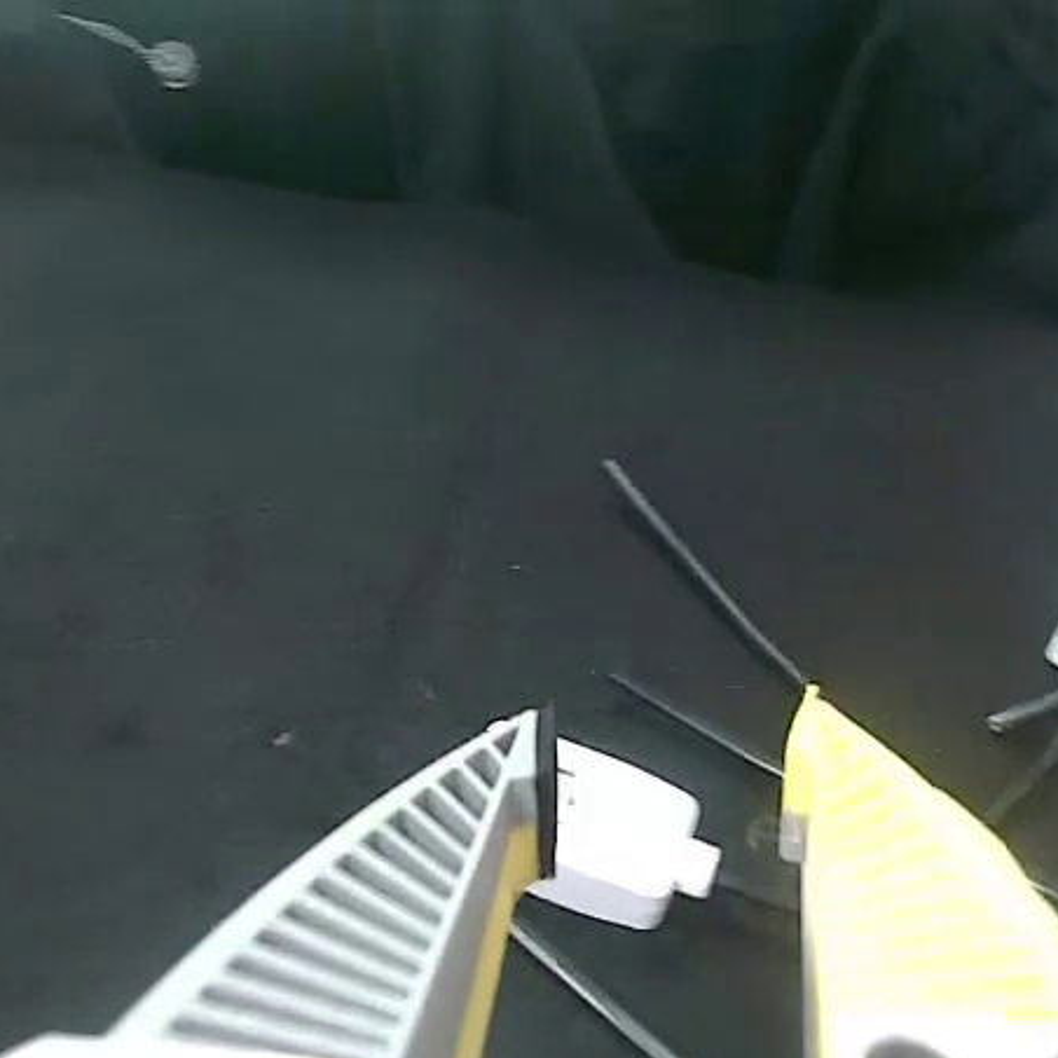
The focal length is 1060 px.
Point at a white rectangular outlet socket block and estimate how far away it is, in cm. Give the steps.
Position in the image: (626, 850)
Opposite edges: (598, 918), (650, 775)
Apparent size = sqrt((650 - 598)^2 + (918 - 775)^2) = 152 px
Real size: about 3.2 cm
Depth = focal length * real size / apparent size = 1060 * 3.2 / 152 = 22.3 cm
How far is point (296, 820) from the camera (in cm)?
24.1
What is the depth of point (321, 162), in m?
0.453
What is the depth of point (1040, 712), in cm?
28.7
